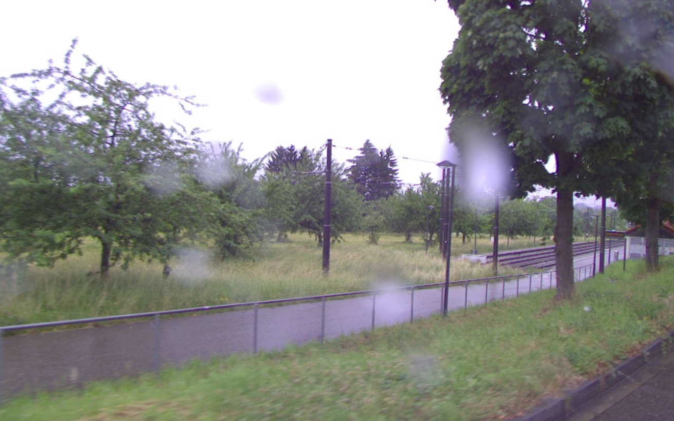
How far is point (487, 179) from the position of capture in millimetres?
10196

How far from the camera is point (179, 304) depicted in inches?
502

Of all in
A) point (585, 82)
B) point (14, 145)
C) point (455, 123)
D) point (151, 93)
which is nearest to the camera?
point (455, 123)

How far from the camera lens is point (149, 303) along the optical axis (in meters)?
12.2

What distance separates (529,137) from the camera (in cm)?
810

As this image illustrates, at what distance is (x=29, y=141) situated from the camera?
44.4 feet

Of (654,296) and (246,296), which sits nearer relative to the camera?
(654,296)

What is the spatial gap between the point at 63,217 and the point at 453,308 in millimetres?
11098

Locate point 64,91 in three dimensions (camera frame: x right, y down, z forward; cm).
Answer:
(-778, -327, 1455)

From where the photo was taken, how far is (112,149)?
1283 centimetres

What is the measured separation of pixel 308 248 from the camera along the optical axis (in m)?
32.9

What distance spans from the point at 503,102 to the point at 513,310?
1130 centimetres

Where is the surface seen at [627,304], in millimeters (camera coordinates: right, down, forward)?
(3849, 1202, 6970)

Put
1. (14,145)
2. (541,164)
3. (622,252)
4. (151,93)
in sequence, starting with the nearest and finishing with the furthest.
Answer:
(541,164) → (14,145) → (151,93) → (622,252)

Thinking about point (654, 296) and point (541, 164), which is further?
point (541, 164)

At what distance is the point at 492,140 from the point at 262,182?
2429 centimetres

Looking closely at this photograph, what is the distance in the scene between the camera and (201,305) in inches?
519

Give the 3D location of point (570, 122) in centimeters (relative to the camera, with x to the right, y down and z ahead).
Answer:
(353, -128, 795)

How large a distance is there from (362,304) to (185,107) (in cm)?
777

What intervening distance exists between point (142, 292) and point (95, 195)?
298 cm

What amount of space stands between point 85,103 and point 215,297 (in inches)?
284

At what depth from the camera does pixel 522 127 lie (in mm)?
8182
